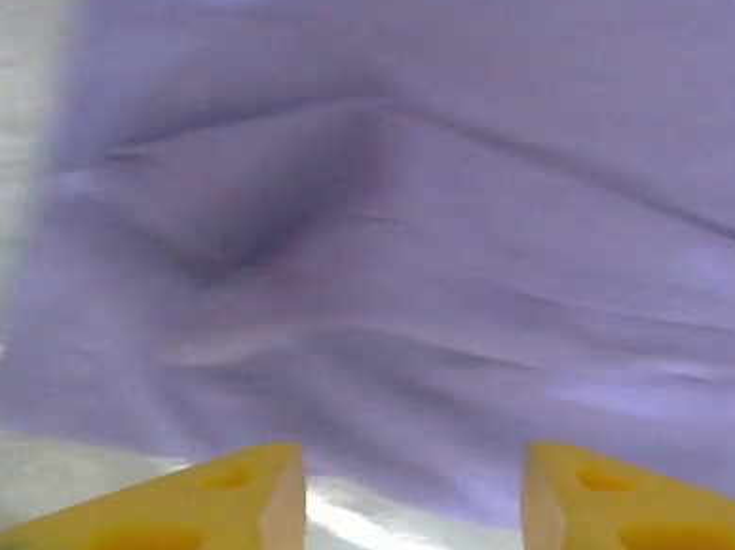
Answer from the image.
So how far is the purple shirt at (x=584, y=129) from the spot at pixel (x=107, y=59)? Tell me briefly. Around 112 millimetres, point to point.
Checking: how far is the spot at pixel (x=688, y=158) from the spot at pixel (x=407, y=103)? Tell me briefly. Close to 77 millimetres.
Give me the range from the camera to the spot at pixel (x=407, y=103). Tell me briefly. Roughly 172 millimetres.
